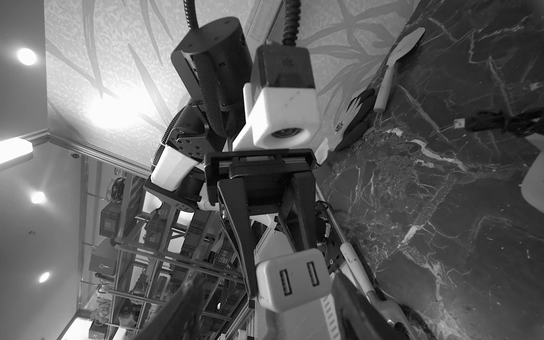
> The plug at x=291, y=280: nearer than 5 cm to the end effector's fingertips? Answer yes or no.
Yes.
